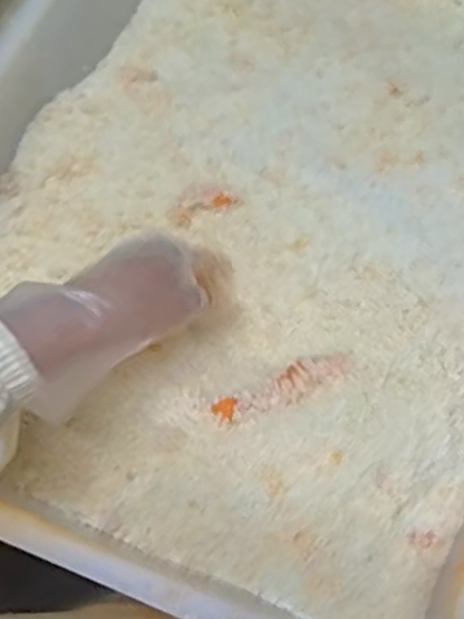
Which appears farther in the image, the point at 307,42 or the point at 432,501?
the point at 307,42

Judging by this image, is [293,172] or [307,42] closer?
[293,172]

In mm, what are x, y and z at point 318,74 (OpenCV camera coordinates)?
(73, -198, 586)

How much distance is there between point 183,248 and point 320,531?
20.0cm

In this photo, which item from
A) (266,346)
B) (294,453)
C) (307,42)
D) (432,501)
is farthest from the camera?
(307,42)

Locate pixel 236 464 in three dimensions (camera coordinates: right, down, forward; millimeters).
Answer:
(4, 99, 462)

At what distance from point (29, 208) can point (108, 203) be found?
5.9cm

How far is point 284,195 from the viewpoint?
534mm

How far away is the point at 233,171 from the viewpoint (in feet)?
1.820

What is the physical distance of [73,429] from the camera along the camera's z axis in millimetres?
514

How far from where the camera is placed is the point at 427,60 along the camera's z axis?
0.603 meters

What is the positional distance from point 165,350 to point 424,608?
0.236m

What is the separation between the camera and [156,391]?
492 millimetres

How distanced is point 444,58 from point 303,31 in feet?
0.420

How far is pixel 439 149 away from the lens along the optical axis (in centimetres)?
59.8

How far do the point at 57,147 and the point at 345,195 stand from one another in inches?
9.01

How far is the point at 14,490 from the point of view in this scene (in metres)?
0.487

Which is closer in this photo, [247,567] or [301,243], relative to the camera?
[247,567]

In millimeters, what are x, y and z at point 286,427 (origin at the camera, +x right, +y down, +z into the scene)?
(37, 79, 476)

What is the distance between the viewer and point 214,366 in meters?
0.511

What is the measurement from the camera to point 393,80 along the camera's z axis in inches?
23.14

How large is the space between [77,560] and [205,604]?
0.074 m

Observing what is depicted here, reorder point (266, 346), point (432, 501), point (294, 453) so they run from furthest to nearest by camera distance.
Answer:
point (266, 346) → point (294, 453) → point (432, 501)
